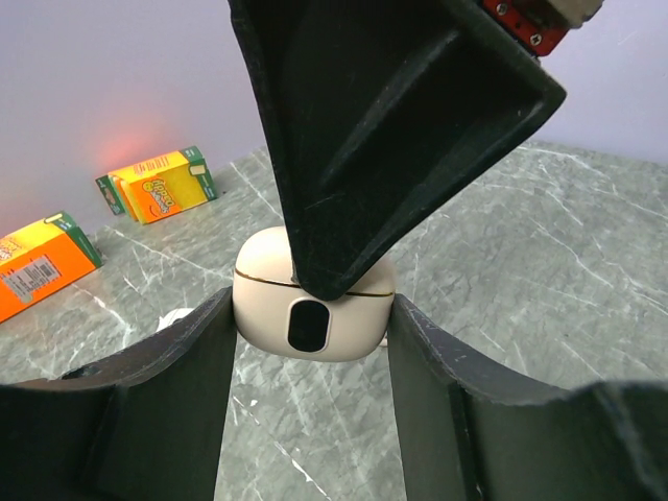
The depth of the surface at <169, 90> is 644 mm.
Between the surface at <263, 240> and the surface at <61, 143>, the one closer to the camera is the surface at <263, 240>.
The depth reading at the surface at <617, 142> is 615 mm.
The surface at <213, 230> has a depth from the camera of 587 mm.
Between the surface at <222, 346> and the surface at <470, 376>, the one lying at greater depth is the surface at <222, 346>.
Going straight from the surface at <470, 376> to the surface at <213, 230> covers 550 mm.
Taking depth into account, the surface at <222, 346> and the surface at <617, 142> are 706 mm apart.
